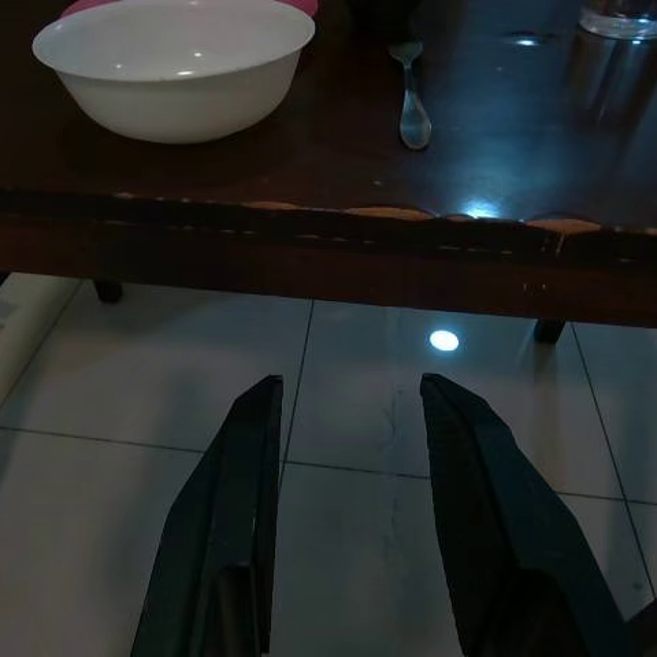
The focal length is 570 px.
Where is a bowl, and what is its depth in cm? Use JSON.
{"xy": [173, 65], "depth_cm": 35.6}
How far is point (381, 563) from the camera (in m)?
0.862
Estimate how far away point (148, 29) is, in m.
0.352
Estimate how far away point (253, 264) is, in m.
0.262
